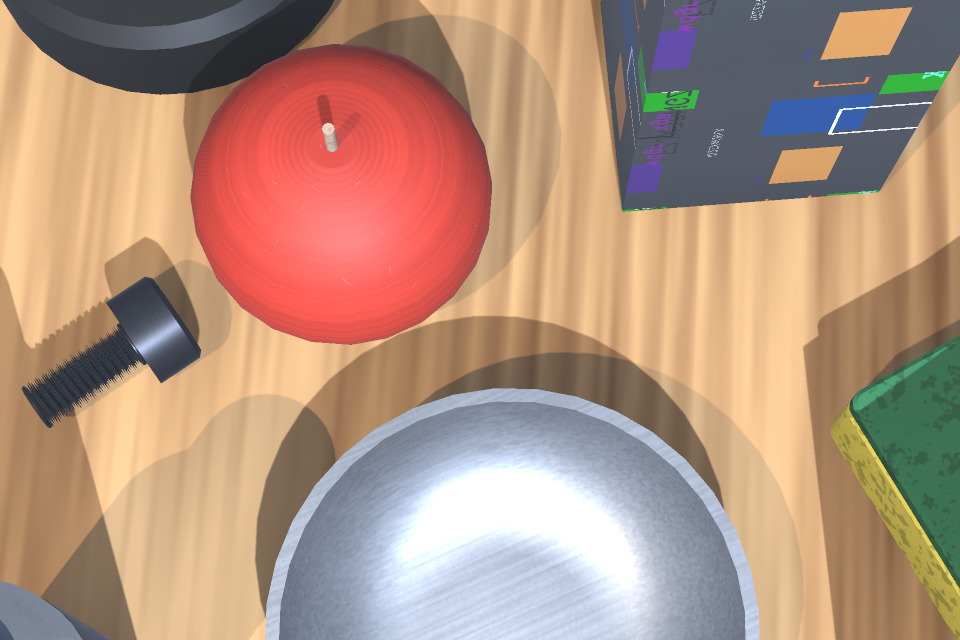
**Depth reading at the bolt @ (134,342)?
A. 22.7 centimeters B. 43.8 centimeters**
B

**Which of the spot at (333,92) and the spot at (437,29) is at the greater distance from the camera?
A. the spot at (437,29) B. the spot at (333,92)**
A

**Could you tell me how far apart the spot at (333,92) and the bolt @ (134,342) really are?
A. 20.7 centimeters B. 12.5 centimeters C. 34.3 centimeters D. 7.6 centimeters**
D

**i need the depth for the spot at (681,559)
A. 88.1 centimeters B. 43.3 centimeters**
B

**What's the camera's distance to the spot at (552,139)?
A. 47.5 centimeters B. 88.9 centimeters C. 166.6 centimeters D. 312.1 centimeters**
A

